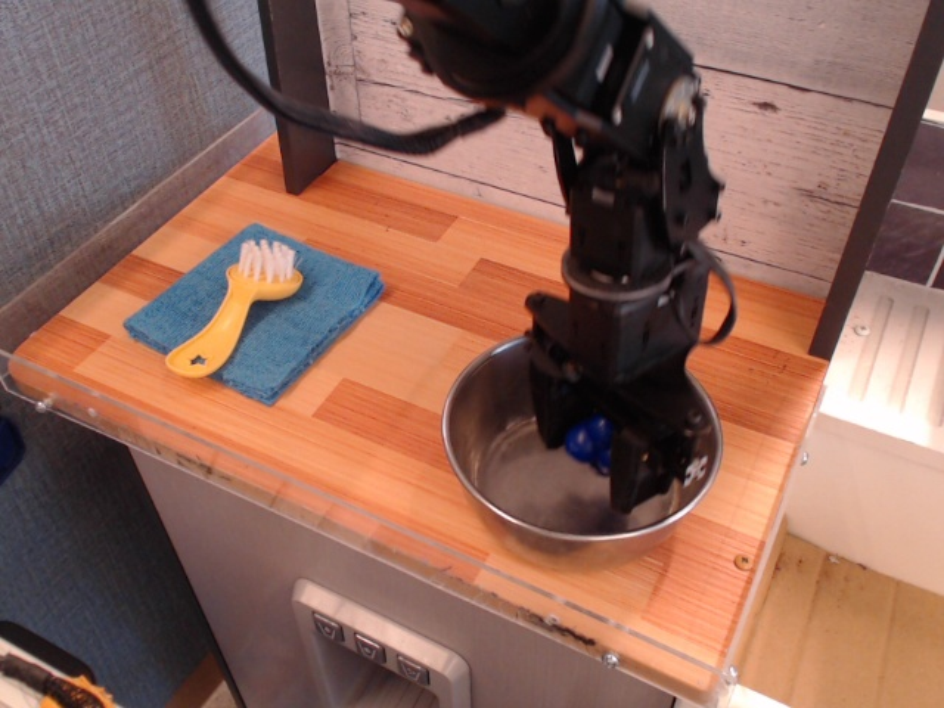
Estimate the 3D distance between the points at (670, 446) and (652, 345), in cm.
3.9
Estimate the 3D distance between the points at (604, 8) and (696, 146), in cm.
9.0
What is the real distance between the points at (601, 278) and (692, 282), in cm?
4.1
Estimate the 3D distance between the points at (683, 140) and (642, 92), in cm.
3.1
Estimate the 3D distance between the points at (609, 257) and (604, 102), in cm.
7.2
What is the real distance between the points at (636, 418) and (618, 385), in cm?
2.0
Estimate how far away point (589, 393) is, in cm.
37.1
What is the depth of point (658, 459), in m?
0.35
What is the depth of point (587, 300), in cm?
33.2
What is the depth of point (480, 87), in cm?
22.2
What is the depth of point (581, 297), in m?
0.34
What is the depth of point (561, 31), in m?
0.21
